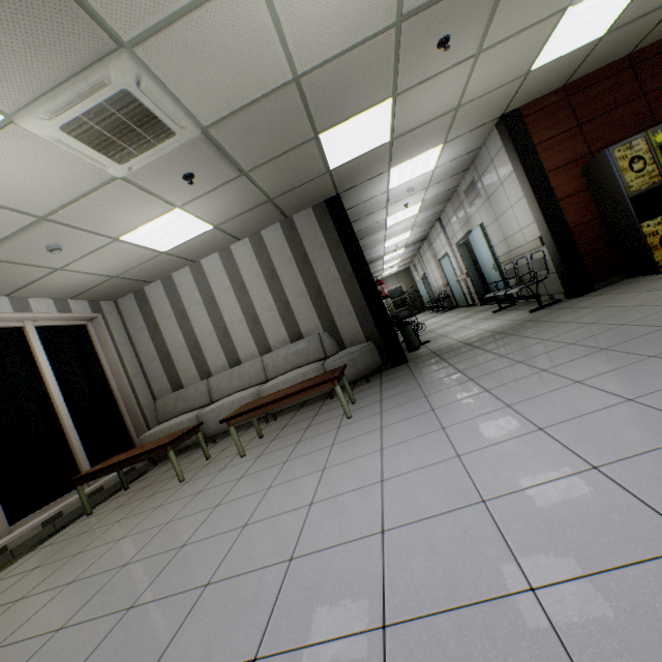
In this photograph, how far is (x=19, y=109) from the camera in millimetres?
2348

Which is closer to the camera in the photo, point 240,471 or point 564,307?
point 240,471

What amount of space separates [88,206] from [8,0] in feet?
6.94

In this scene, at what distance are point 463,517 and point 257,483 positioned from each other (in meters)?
2.02

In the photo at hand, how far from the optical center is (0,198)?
119 inches

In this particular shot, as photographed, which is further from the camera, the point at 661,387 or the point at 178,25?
the point at 178,25

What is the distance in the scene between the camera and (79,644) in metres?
1.71

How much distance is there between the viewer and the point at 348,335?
20.1 ft

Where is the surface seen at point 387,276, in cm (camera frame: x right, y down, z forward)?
(402, -387, 2358)

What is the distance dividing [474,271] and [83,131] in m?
10.3

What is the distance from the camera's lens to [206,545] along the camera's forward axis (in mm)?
2207

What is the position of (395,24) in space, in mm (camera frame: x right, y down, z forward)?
(571, -2709, 2924)

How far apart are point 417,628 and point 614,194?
6204 mm

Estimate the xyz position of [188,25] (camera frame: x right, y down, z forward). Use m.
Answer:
(-0.96, -2.07, 2.24)

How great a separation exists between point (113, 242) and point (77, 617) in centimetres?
416

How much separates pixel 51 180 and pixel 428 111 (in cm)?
447

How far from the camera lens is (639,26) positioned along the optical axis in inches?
179

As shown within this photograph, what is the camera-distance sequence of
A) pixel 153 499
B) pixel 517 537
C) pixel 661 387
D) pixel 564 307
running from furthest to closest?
1. pixel 564 307
2. pixel 153 499
3. pixel 661 387
4. pixel 517 537

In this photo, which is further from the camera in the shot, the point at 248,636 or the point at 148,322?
the point at 148,322

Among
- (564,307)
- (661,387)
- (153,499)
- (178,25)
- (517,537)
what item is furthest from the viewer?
(564,307)

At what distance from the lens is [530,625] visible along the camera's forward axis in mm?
948

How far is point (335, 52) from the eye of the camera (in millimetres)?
2941

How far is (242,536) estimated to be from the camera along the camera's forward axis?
213 cm
